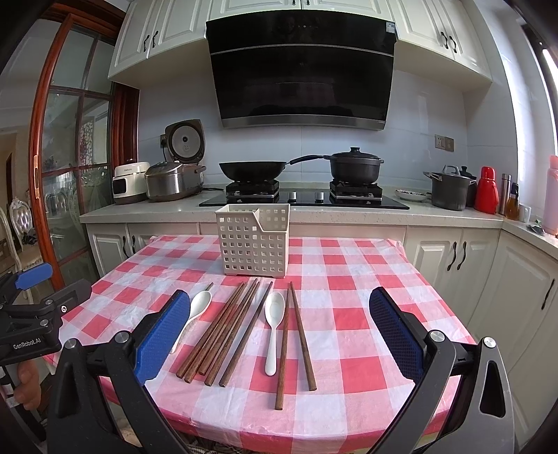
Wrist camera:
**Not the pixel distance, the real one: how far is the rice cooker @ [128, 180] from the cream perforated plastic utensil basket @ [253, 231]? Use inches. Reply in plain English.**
The distance separating the rice cooker @ [128, 180] and the cream perforated plastic utensil basket @ [253, 231] is roughly 37.8 in.

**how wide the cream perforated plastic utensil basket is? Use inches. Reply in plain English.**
From the image, the width of the cream perforated plastic utensil basket is estimated at 5.7 in.

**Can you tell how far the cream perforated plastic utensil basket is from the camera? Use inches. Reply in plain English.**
The camera is separated from the cream perforated plastic utensil basket by 17.1 in.

